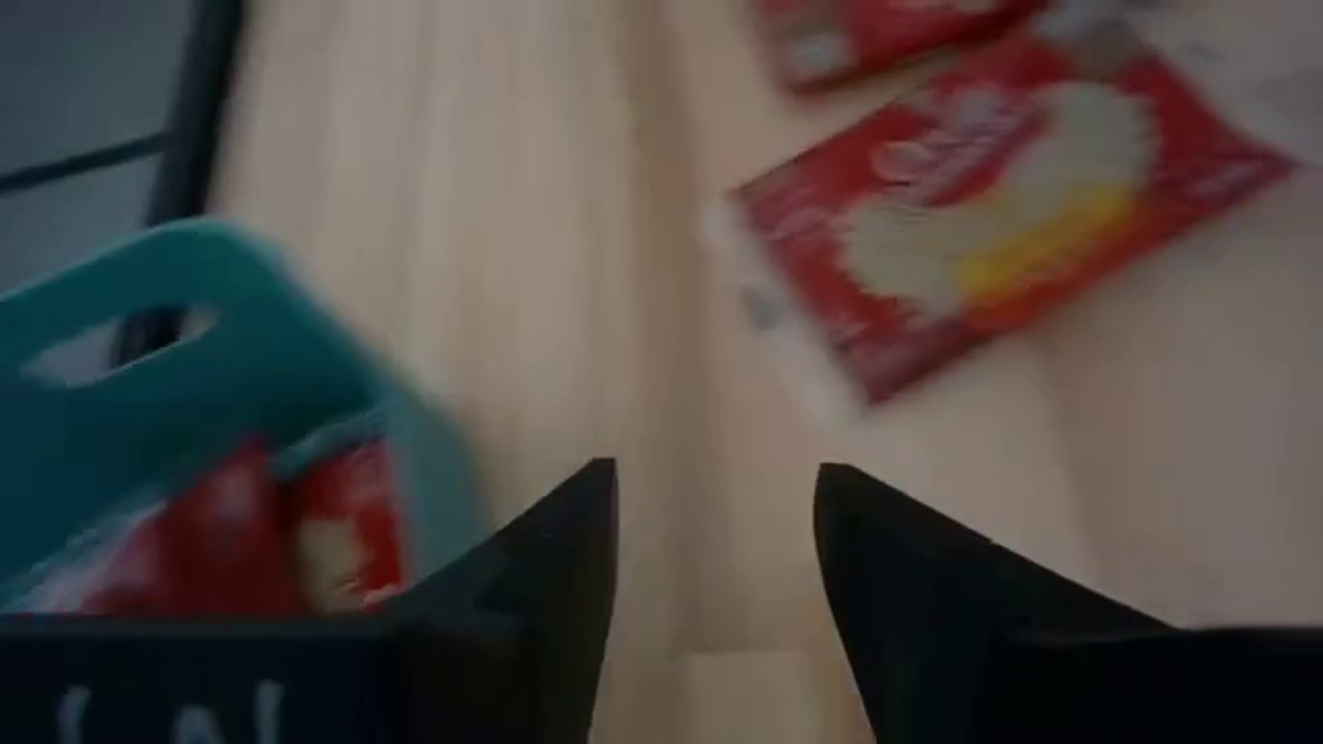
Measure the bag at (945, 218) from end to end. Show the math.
True size ≈ 16.5 cm
Opposite edges: (794, 305), (1187, 82)
Apparent size = √((1187 - 794)² + (305 - 82)²) = 452 px
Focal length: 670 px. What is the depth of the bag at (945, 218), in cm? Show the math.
Distance from the camera = focal length · true size / apparent size = 670 · 16.5 / 452 = 24.5 cm
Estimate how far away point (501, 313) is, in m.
0.287
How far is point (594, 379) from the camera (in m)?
0.265
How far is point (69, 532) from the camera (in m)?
0.250
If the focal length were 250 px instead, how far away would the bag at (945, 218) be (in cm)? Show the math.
Distance from the camera = focal length · true size / apparent size = 250 · 16.5 / 452 = 9.1 cm
